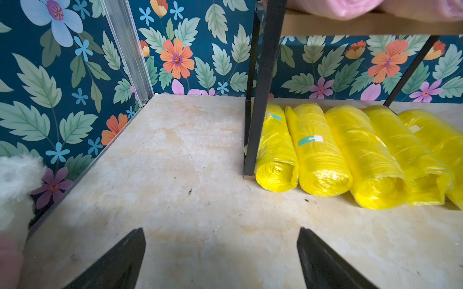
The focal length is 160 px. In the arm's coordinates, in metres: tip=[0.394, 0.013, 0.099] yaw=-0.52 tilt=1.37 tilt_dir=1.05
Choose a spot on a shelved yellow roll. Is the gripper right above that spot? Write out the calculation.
Shelved yellow roll: pixel (325, 178)
Going straight down, the gripper lands at: (225, 283)
Error right in the picture ~ 0.113 m
Error up in the picture ~ 0.075 m
Picture right, in the arm's axes = (cos(yaw), sin(yaw)) = (cos(-0.52), sin(-0.52)) = (0.868, -0.497)
Picture up, in the arm's axes = (-sin(yaw), cos(yaw)) = (0.497, 0.868)
Move = error right * picture right + error up * picture up = 0.113 * (0.868, -0.497) + 0.075 * (0.497, 0.868) = (0.135, 0.009) m
New position = tip + move = (0.394, 0.013) + (0.135, 0.009) = (0.529, 0.022) m
Length of the move = sqrt(0.135**2 + 0.009**2) = 0.135 m
Lined up (within 0.02 m)? 0.135 >= 0.02, so no
